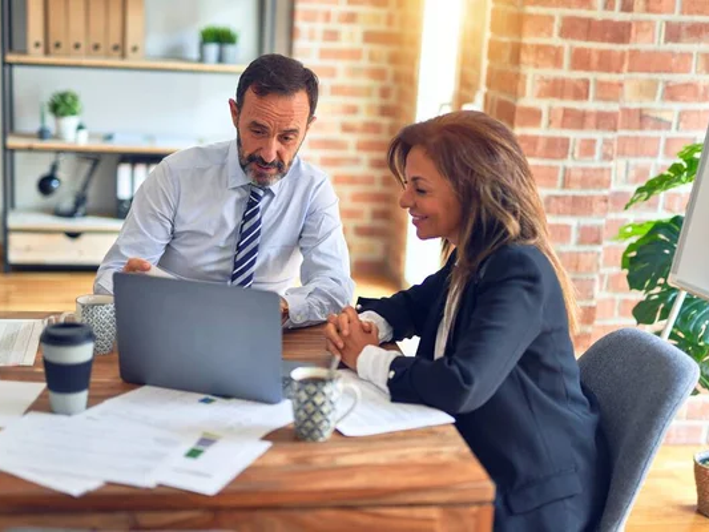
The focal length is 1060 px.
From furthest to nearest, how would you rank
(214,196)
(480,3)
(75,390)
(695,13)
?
(480,3), (695,13), (214,196), (75,390)

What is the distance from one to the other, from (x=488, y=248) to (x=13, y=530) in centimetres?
92

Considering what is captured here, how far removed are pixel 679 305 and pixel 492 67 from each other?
3.48 feet

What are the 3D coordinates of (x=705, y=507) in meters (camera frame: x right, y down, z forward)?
(0.97, 0.66, 2.91)

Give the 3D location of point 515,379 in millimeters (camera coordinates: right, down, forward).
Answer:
(263, 186, 1726)

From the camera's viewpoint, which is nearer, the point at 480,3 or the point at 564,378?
the point at 564,378

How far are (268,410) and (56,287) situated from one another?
3.40m

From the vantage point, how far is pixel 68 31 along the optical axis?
492cm

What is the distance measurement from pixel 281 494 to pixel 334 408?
187 mm

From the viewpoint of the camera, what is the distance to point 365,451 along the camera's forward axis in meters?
1.48

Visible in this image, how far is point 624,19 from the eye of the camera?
10.0ft

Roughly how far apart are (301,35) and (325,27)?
12 centimetres

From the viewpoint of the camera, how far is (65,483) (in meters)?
1.33

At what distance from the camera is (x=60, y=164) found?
5240 millimetres

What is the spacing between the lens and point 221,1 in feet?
17.1

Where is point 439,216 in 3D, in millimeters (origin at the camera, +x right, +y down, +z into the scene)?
(148, -87, 1838)

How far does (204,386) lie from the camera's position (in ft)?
5.43

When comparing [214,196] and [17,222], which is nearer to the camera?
[214,196]

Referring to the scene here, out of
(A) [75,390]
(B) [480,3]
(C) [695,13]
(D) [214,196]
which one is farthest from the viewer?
(B) [480,3]

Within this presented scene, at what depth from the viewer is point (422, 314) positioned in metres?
2.07

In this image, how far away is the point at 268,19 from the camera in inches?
203

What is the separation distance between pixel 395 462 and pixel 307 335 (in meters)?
0.64

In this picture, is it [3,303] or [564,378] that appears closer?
[564,378]
